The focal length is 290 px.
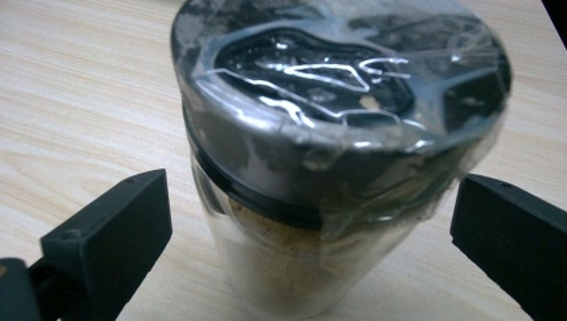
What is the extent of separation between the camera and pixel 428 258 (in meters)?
0.174

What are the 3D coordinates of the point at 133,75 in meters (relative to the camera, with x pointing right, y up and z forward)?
(-0.132, 0.075, 0.255)

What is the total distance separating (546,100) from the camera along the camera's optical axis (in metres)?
0.266

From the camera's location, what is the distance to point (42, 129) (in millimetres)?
215

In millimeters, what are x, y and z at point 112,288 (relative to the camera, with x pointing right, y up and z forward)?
(-37, -28, 64)

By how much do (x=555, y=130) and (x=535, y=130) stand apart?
0.018m

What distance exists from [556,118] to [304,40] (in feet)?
1.008

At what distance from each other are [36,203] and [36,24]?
0.717 ft

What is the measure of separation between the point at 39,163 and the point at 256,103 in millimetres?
223

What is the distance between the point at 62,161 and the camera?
0.200m

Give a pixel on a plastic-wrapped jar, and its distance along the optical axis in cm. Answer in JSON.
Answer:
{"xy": [334, 146], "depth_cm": 4.2}

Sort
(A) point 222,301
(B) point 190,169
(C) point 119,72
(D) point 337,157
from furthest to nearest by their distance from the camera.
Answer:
(C) point 119,72 > (B) point 190,169 > (A) point 222,301 > (D) point 337,157

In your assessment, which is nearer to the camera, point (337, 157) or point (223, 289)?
point (337, 157)

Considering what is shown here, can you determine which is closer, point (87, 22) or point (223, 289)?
point (223, 289)

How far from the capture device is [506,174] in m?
0.214

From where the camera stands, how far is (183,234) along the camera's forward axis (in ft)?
0.575

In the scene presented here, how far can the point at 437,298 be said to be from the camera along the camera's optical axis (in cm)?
16.1

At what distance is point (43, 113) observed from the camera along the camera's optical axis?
0.735 ft
